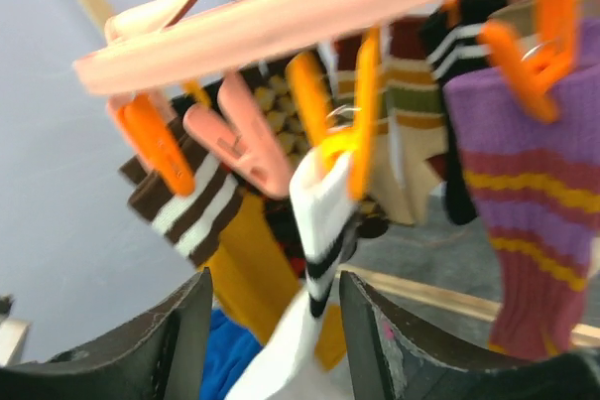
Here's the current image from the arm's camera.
Suppose a tracker confused the two and placed the brown striped sock @ x=414, y=87 at the pink clip @ x=253, y=152's location. In the image, is its error toward the left or right?
left
If this photo were flipped vertically, top to bottom, would the pink clip @ x=253, y=152 be on the left or right side of the orange clip @ x=531, y=76?
left
If the brown striped sock @ x=414, y=87 were slid sideways to the nearer side edge of the photo, which edge would it reach, left or right?
right
